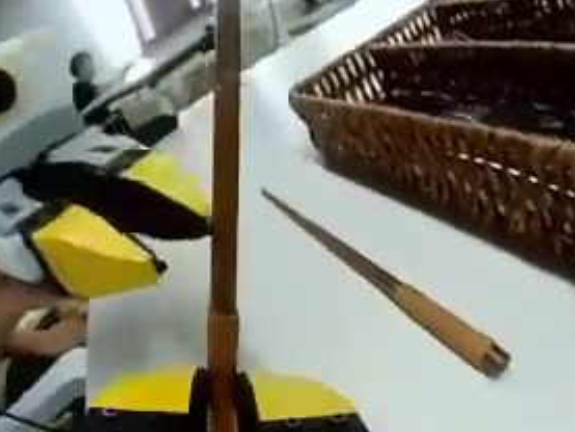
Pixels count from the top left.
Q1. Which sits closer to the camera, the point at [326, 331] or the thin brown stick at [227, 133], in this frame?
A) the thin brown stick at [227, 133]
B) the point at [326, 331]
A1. A) the thin brown stick at [227, 133]

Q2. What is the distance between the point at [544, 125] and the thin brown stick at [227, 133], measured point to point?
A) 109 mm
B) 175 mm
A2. B) 175 mm

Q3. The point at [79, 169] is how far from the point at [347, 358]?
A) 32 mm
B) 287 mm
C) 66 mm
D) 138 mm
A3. D) 138 mm

